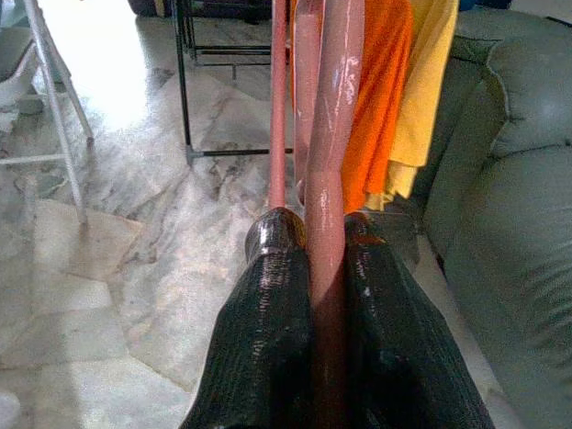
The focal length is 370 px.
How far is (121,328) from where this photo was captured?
812mm

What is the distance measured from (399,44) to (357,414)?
22.57 inches

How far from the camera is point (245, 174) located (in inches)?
46.13

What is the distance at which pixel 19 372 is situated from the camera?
0.743 m

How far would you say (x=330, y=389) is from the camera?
6.5 centimetres

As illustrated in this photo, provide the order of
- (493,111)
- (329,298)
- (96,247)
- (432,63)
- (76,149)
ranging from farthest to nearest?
1. (76,149)
2. (96,247)
3. (493,111)
4. (432,63)
5. (329,298)

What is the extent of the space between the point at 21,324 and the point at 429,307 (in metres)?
0.977

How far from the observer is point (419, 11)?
1.900 ft

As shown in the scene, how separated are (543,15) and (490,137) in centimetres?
39.1

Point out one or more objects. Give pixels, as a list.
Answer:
- hanger (332, 106)

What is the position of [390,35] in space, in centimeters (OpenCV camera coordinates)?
(15.4, -26.3, 54.3)

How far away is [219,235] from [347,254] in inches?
37.02

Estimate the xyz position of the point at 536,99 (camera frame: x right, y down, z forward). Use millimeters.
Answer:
(444, -204, 657)

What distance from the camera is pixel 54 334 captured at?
0.794 m

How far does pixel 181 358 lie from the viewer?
780mm

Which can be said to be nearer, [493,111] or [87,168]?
[493,111]

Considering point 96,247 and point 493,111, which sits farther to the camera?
point 96,247

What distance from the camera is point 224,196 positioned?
1.098m
